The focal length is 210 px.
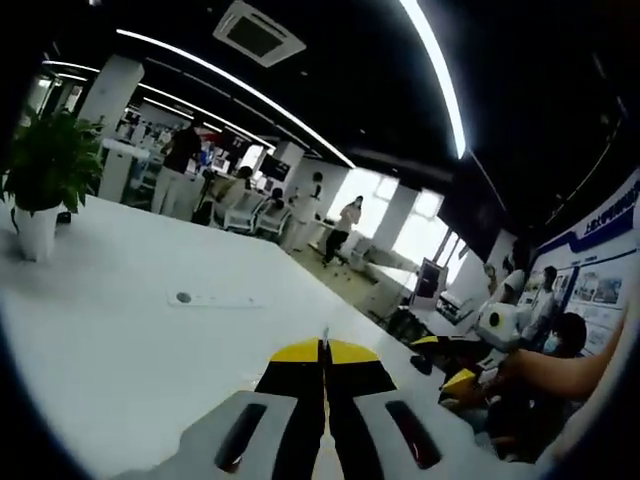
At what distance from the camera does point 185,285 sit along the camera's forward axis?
18.69 inches

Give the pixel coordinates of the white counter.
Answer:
(120, 330)

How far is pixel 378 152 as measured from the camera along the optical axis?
445.6cm

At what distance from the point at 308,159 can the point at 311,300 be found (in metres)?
6.693

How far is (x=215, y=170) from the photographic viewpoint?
2.933 meters

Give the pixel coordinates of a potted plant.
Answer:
(45, 175)

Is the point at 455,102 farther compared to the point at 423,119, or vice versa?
the point at 423,119

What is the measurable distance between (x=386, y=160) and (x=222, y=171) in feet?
11.120

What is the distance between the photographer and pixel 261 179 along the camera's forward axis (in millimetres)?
3627

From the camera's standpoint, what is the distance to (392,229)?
5061 mm

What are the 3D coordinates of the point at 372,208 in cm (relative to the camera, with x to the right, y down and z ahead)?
(127.4, -84.0, 542.0)

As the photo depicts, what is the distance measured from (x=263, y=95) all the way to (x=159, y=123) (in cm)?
337.1

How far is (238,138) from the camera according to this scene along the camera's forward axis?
116.80 inches

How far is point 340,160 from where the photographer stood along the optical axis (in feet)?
19.870

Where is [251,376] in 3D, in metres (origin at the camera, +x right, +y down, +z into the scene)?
(-0.139, 0.261, 0.329)

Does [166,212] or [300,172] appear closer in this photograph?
[166,212]

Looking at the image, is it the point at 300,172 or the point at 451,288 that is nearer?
the point at 451,288

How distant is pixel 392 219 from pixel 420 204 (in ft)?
2.686

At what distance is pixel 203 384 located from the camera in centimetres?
25.1
